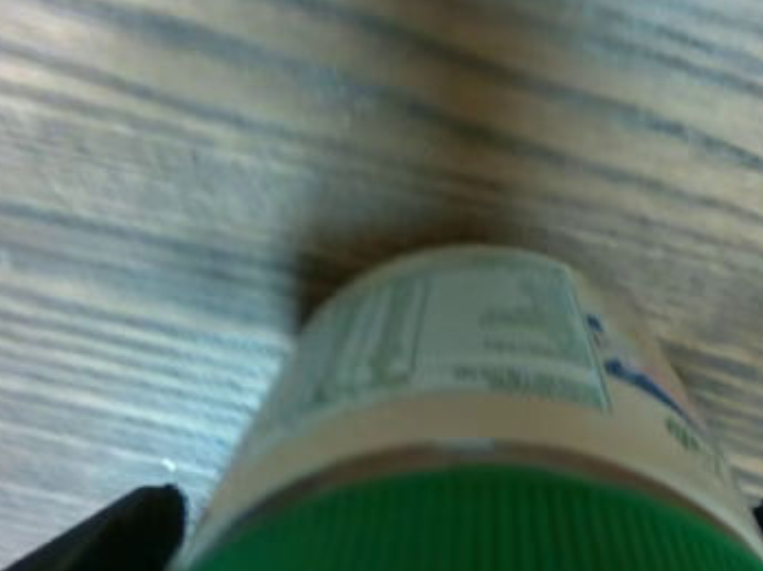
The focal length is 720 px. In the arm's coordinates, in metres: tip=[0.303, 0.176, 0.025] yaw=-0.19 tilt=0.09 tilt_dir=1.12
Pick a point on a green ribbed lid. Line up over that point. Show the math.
Green ribbed lid: pixel (478, 556)
Going straight down, the gripper lands at: (466, 404)
Error right in the picture: about 0.000 m
Error up in the picture: about 0.027 m (measured in the arm's xy plane; from this camera angle, the point appears below the landing spot)
Picture right, in the arm's axes = (cos(yaw), sin(yaw)) = (cos(-0.19), sin(-0.19)) = (0.982, -0.189)
Picture up, in the arm's axes = (-sin(yaw), cos(yaw)) = (0.189, 0.982)
Move = error right * picture right + error up * picture up = 0.000 * (0.982, -0.189) + 0.027 * (0.189, 0.982) = (0.005, 0.027) m
Target = tip + move = (0.303, 0.176) + (0.005, 0.027) = (0.308, 0.203) m
Length of the move = sqrt(0.005^2 + 0.027^2) = 0.027 m
Lined up before moving (within 0.02 m)? 0.027 >= 0.02, so no
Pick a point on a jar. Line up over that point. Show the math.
Jar: pixel (458, 350)
Going straight down, the gripper lands at: (466, 404)
Error right in the picture: about -0.002 m
Error up in the picture: about 0.031 m
Picture right, in the arm's axes = (cos(yaw), sin(yaw)) = (cos(-0.19), sin(-0.19)) = (0.982, -0.189)
Picture up, in the arm's axes = (-sin(yaw), cos(yaw)) = (0.189, 0.982)
Move = error right * picture right + error up * picture up = -0.002 * (0.982, -0.189) + 0.031 * (0.189, 0.982) = (0.004, 0.031) m
Target = tip + move = (0.303, 0.176) + (0.004, 0.031) = (0.307, 0.207) m
Length of the move = sqrt(0.004^2 + 0.031^2) = 0.031 m
Lined up before moving (within 0.02 m)? 0.031 >= 0.02, so no
